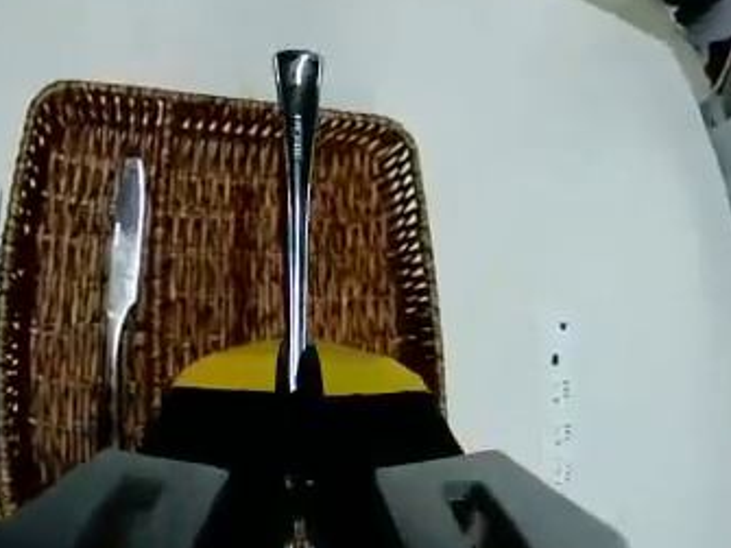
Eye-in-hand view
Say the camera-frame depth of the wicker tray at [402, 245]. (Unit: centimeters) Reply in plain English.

The wicker tray at [402, 245] appears at a camera distance of 32.3 centimeters.

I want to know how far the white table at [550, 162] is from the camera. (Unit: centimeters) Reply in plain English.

Relative to the camera, the white table at [550, 162] sits at a depth of 44.3 centimeters.

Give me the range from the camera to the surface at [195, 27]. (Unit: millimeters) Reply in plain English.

The surface at [195, 27] is at a depth of 310 millimeters.

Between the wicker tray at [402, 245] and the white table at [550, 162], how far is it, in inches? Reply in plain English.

In the real scene, the white table at [550, 162] and the wicker tray at [402, 245] are separated by 8.8 inches, point to point.

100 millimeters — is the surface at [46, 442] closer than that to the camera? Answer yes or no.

No

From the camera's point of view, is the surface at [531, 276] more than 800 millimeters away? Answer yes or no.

No

